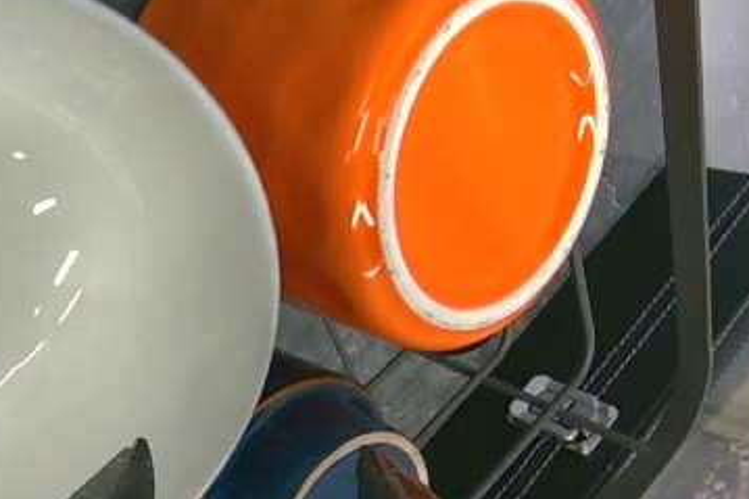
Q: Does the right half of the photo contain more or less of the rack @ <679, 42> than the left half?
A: more
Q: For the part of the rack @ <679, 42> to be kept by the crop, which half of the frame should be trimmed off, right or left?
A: left
